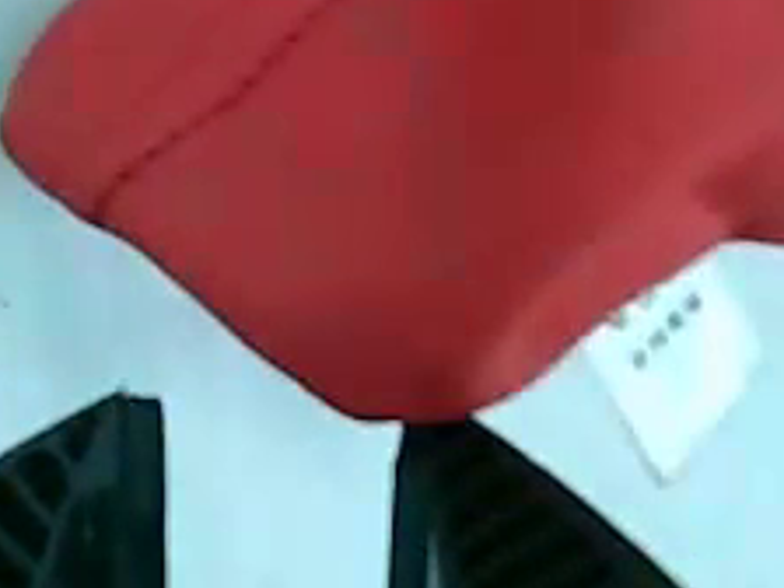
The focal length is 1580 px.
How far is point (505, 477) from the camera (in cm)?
12.1
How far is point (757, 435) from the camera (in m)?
0.18
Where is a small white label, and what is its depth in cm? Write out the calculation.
Position in the image: (680, 369)
Edge pixels: (617, 410), (754, 332)
Size in pixels = sqrt((754 - 617)^2 + (410 - 332)^2) = 158 px
Real size ≈ 1.7 cm
Depth = focal length * real size / size in pixels = 1580 * 1.7 / 158 = 17.0 cm
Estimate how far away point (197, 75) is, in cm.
15.3
